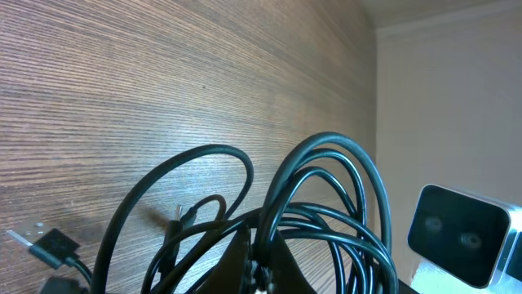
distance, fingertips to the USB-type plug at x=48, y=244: 15 cm
